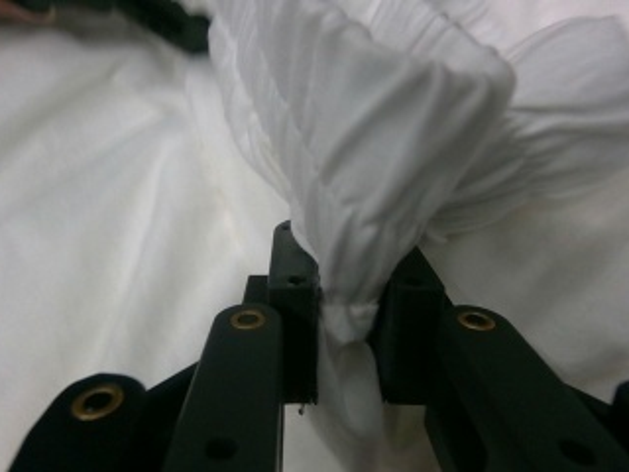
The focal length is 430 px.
[request] Which has more distance from the camera: the spot at 2,148 or the spot at 572,138? Answer in JSON.
[reply] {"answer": "spot at 2,148"}
[request] is the spot at 120,136 more distant from the lens than the spot at 413,331
Answer in JSON.
[reply] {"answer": true}
[request] what depth is the spot at 590,189 at
Measure in centimeters. Answer in JSON.
[reply] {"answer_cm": 11.6}
